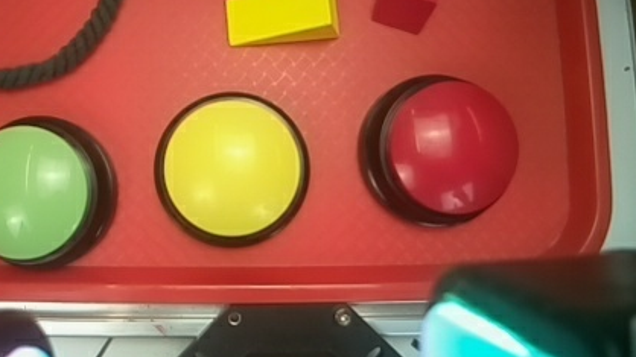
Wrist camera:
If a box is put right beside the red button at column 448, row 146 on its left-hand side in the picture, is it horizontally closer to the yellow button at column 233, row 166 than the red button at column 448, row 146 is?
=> Yes
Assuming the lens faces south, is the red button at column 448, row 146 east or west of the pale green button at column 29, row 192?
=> West
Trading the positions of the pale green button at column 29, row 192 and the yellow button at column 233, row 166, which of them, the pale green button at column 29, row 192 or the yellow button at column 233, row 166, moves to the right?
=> The pale green button
